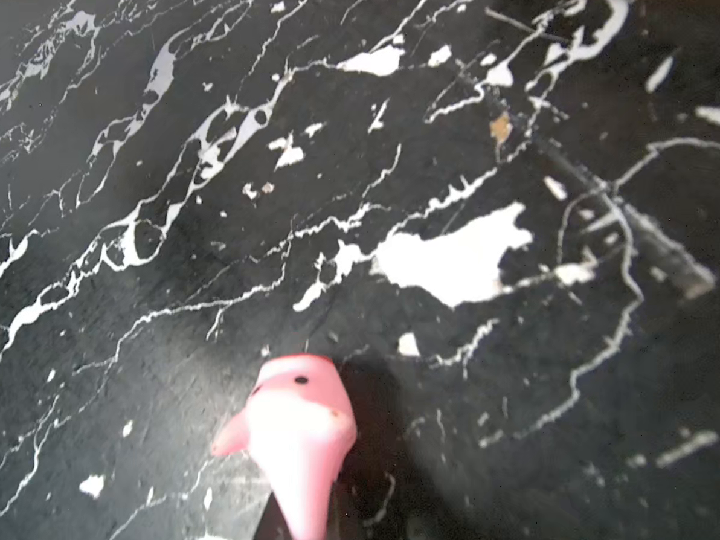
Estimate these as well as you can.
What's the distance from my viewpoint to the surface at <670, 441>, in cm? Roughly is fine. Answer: 9 cm
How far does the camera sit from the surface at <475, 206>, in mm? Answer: 120 mm
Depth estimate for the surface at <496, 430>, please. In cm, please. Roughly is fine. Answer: 10 cm
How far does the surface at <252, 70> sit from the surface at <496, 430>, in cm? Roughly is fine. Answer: 14 cm
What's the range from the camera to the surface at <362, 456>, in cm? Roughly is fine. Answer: 11 cm
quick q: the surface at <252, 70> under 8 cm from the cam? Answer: Nope
